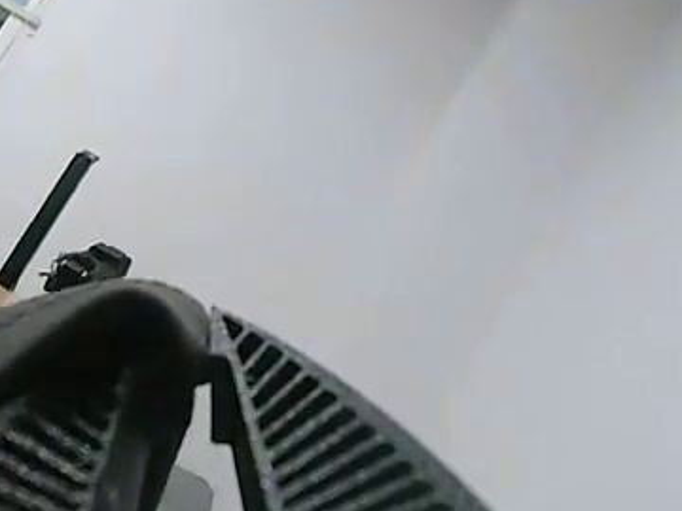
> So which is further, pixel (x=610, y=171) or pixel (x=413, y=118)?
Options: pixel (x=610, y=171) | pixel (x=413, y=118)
pixel (x=413, y=118)
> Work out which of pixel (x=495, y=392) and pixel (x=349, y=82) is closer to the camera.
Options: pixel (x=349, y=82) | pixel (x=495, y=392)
pixel (x=495, y=392)
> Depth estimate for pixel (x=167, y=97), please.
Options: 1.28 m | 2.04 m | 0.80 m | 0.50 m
2.04 m
